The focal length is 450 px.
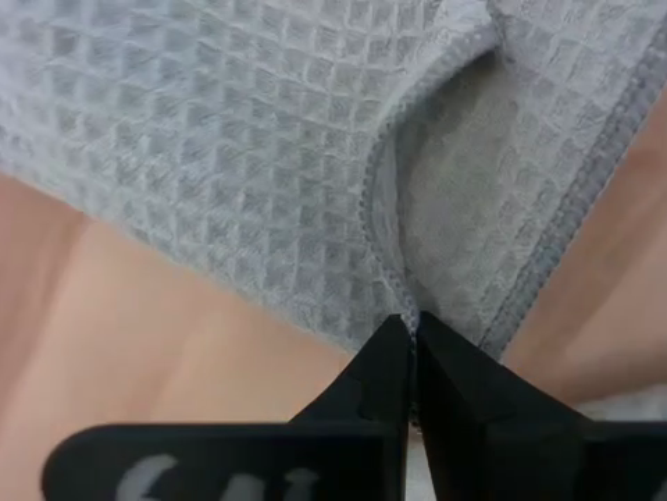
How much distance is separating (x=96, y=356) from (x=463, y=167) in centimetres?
12.7

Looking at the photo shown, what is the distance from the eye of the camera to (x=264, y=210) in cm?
11.5

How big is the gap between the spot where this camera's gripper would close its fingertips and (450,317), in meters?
0.012

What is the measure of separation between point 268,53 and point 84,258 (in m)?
0.084

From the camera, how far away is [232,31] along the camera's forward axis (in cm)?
11.3

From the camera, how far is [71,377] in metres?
0.152

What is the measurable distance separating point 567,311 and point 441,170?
4.9 centimetres

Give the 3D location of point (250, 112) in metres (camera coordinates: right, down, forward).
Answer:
(-0.020, -0.035, 0.115)

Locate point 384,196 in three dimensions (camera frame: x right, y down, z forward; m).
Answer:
(0.013, -0.013, 0.110)

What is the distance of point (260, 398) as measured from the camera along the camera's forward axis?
5.41 inches

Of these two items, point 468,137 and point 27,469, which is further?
point 27,469

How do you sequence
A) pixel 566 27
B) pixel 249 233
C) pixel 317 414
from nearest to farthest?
pixel 317 414
pixel 566 27
pixel 249 233

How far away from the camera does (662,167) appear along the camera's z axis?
10.0 cm

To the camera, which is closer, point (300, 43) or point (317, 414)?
point (317, 414)

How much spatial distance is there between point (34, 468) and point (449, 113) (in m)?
0.182

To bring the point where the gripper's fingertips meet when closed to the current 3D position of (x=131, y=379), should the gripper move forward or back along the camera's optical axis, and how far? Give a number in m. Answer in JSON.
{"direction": "forward", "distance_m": 0.039}

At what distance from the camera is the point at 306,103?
113mm

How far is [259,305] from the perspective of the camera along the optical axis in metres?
0.120

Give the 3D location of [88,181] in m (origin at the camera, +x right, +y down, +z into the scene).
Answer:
(-0.062, -0.017, 0.117)

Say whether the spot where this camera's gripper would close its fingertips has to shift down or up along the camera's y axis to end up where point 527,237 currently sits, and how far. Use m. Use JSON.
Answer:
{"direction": "up", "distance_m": 0.023}

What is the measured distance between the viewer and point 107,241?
13.9 centimetres

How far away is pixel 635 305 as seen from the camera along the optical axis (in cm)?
10.7

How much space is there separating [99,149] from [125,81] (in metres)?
0.018

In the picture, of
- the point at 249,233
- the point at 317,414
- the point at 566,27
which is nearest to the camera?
the point at 317,414

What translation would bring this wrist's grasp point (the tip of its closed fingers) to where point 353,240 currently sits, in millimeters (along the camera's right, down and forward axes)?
(-13, -23, 5)

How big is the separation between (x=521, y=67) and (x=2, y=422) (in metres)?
0.198

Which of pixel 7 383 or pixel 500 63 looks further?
pixel 7 383
